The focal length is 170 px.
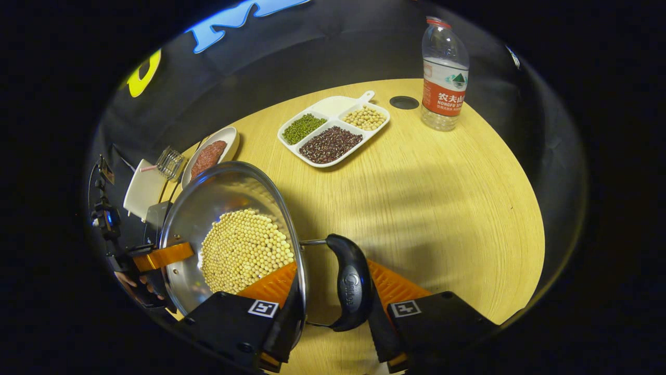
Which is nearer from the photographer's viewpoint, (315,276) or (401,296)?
(401,296)

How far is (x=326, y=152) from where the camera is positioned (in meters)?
0.211

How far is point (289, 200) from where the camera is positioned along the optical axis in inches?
8.11

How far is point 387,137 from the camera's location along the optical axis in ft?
0.704

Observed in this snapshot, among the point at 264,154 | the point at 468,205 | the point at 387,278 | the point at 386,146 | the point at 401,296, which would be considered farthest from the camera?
the point at 264,154

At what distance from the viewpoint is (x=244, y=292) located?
74 millimetres

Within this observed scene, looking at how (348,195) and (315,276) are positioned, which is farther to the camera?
(348,195)

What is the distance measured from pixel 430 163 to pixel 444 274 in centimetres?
14.3

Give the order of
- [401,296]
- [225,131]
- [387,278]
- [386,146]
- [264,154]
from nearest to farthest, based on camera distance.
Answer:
[401,296]
[387,278]
[386,146]
[264,154]
[225,131]

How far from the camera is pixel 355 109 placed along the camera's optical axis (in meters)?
0.248

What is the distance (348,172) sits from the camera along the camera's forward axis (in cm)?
20.2

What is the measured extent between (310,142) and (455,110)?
0.217m

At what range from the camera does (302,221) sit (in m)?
0.186

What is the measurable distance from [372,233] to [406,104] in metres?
0.260

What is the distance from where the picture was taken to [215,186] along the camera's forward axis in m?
0.187

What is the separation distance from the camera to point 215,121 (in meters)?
0.411

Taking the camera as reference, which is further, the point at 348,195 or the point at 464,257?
the point at 348,195

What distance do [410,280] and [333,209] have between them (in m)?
0.117

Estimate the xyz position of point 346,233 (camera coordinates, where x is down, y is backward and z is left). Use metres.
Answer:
(0.048, -0.164, -0.013)

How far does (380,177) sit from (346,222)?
0.070 meters

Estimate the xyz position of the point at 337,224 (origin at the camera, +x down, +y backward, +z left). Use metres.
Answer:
(0.040, -0.173, -0.004)

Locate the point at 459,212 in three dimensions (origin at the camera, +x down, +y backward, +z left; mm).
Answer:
(25, -138, -132)

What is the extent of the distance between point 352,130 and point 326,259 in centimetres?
18.8
